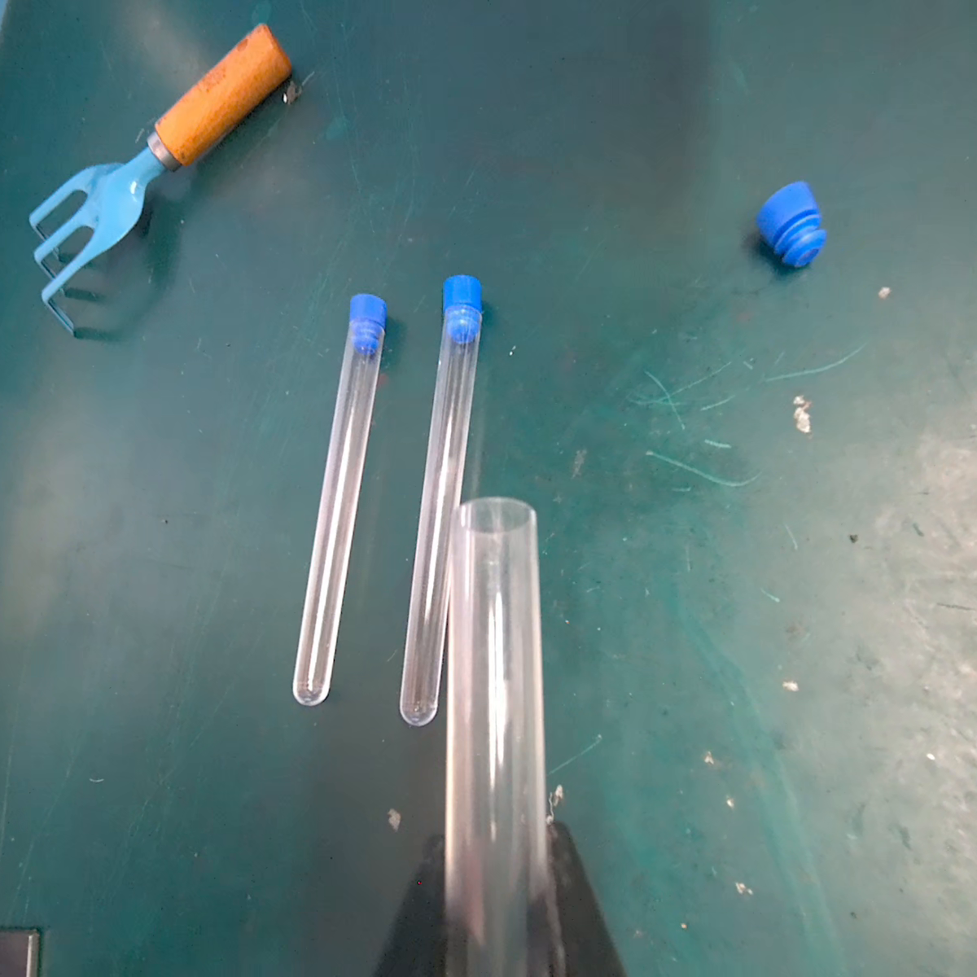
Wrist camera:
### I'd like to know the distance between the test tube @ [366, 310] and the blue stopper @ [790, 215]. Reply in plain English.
~0.155 metres

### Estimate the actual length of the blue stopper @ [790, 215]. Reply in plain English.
About 0.023 metres, I think.

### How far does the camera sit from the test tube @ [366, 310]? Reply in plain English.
The test tube @ [366, 310] sits about 0.227 metres away.

